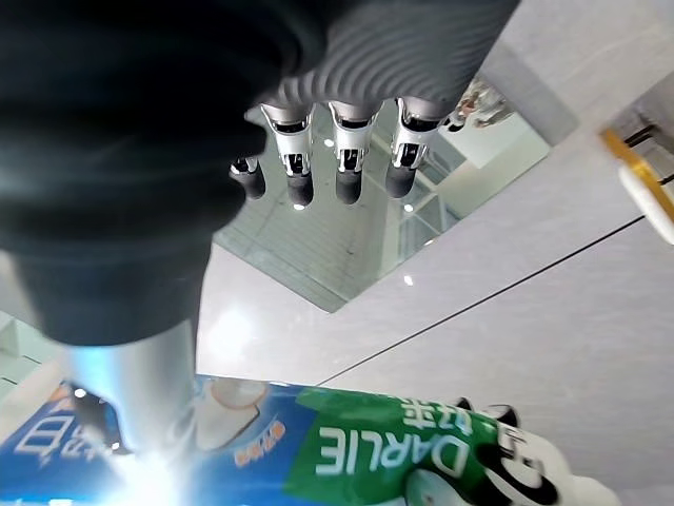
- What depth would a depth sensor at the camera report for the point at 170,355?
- The point at 170,355 sits about 7.3 centimetres away.
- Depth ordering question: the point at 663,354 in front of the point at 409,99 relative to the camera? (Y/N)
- N.
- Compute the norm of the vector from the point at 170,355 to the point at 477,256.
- About 70.6 centimetres apart.
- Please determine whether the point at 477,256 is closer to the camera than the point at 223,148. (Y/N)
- N.
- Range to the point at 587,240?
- Close to 59.9 centimetres.
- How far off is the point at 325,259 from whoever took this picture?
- The depth is 77.8 centimetres.
